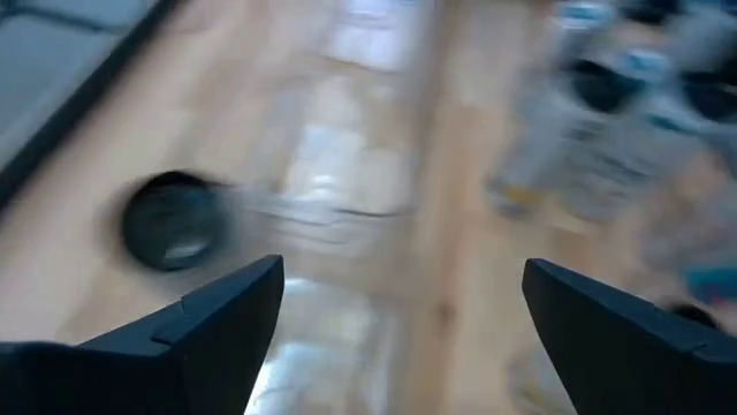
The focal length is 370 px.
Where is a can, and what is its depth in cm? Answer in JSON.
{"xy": [584, 98], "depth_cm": 26.3}
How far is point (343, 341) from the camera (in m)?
0.309
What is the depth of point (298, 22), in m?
0.484
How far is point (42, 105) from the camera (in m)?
0.366
